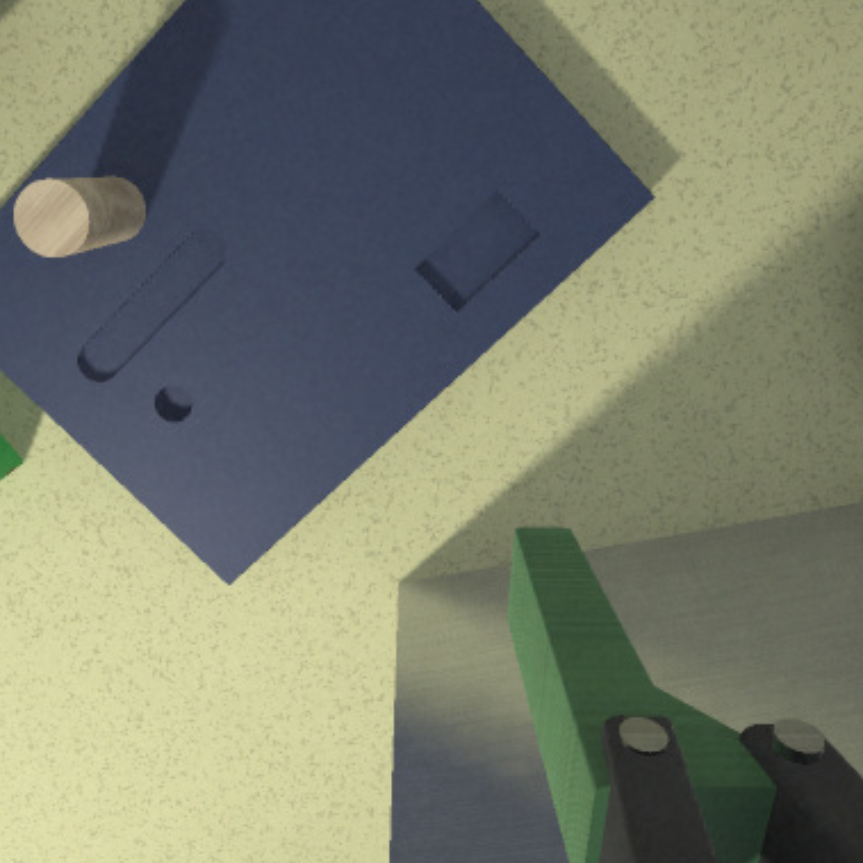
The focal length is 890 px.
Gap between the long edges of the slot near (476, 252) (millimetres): 22
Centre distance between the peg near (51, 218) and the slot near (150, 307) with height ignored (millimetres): 37
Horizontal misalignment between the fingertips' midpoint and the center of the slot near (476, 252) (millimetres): 66
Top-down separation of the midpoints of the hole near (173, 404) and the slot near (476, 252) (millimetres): 126
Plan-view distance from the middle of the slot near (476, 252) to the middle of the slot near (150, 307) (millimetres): 121
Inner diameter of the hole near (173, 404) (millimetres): 14
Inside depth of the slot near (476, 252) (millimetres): 5
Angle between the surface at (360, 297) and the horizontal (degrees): 0
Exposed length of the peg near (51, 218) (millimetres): 58
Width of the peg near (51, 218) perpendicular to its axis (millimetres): 23
